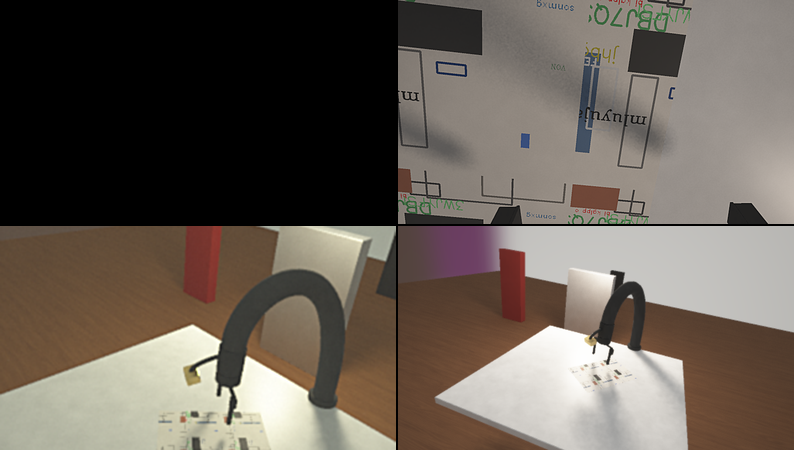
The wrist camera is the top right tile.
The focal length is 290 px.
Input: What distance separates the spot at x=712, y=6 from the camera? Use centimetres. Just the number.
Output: 14.4
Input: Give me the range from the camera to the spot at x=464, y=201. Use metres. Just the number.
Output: 0.177
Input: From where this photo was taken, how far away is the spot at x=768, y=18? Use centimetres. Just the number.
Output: 14.6
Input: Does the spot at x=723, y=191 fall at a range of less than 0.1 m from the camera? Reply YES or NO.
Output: NO
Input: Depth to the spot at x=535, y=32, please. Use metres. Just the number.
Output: 0.146
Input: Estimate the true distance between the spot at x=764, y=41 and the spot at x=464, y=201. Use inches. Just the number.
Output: 7.7
